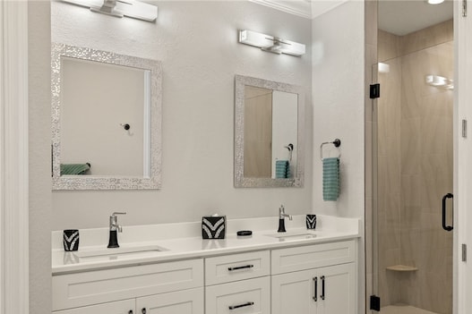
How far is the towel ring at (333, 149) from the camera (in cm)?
340.6
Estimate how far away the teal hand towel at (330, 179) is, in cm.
330.7
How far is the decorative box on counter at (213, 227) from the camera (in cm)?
291.6
